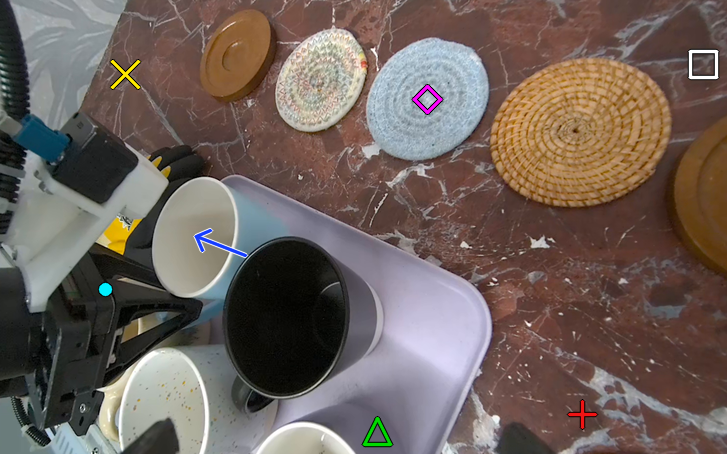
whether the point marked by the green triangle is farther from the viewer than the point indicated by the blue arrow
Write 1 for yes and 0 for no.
0
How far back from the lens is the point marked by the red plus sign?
219 mm.
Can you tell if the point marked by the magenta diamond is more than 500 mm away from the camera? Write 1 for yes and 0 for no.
0
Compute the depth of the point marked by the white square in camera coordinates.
248 mm.
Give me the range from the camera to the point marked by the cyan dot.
175 mm.
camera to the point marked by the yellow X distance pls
503 mm.
